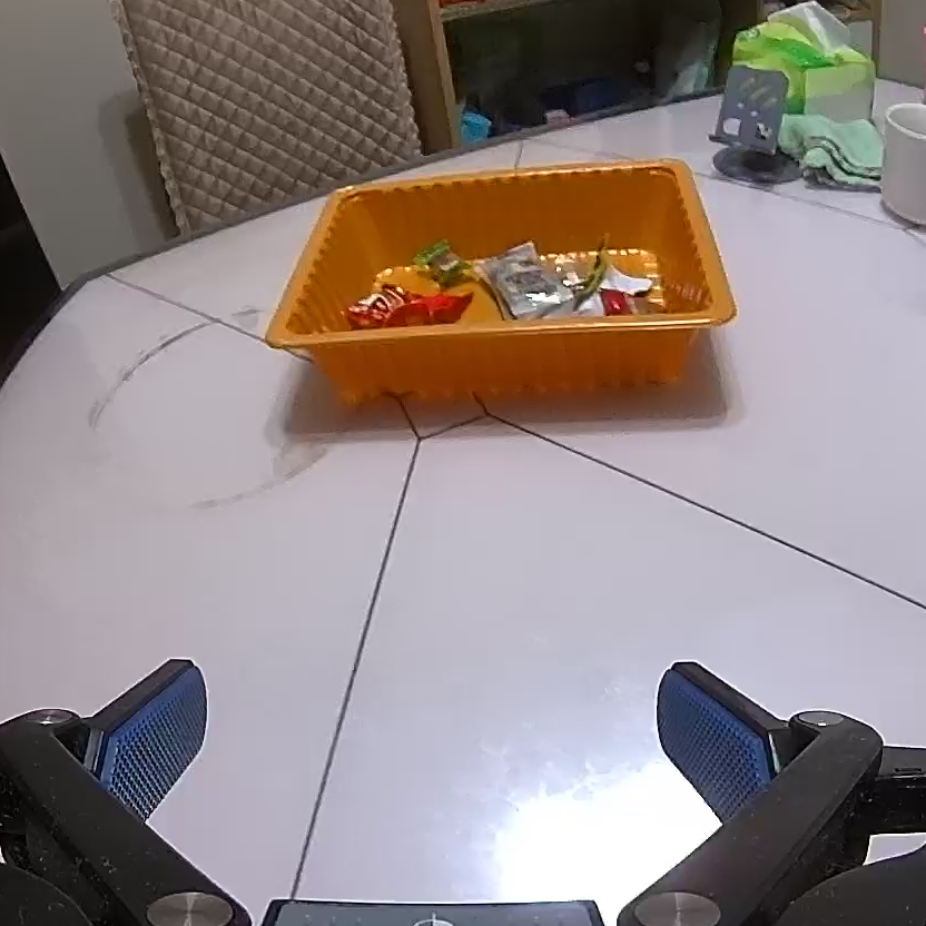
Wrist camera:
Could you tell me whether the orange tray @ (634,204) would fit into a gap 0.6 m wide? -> yes
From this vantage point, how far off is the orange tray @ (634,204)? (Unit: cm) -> About 59.7 cm from the camera.
